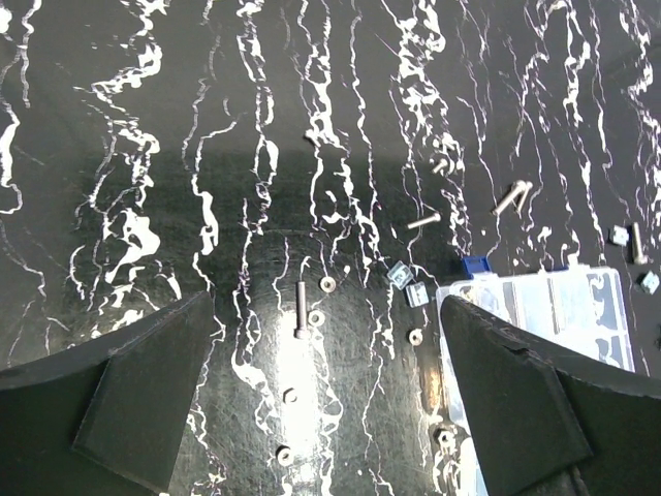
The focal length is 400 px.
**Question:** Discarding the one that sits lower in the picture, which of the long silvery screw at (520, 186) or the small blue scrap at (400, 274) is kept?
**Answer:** the long silvery screw

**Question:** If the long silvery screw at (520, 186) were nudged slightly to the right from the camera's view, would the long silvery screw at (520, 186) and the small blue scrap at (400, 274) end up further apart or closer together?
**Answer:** further apart

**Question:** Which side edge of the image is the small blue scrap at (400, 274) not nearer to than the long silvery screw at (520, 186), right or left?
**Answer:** right

